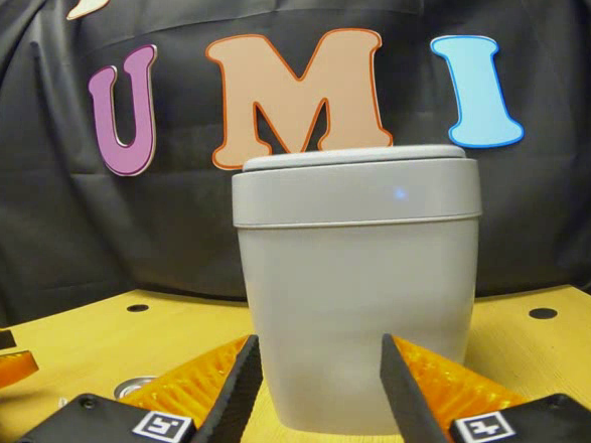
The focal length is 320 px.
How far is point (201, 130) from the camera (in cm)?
60.1
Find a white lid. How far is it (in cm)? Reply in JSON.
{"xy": [397, 184], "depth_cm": 21.3}
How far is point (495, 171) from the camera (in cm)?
58.2
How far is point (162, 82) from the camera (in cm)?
58.3
